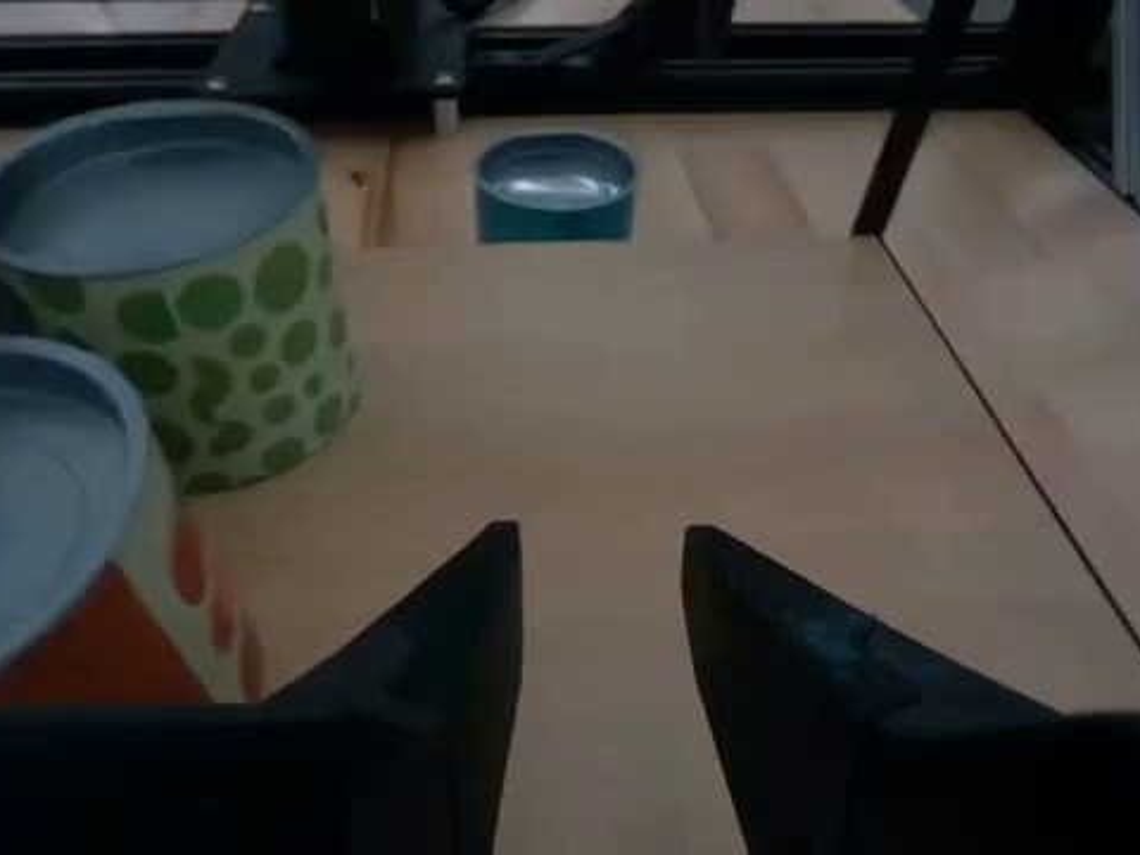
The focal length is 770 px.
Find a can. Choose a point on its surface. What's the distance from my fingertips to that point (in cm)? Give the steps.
Where the fingertips would meet: pixel (618, 569), depth ≈ 11.0 cm
Can: pixel (148, 217), depth ≈ 14.9 cm
Forward = object depth - fingertip depth = 14.9 - 11.0 = 3.9 cm
Right of the fingertips ≈ -8.8 cm
Down from the fingertips ≈ -6.1 cm
Total distance = sqrt(forward^2 + right^2 + down^2) = sqrt(3.9^2 + (-8.8)^2 + (-6.1)^2) = 11.4 cm
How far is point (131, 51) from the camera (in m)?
0.41
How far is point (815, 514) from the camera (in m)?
0.17
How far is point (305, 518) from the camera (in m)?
0.16
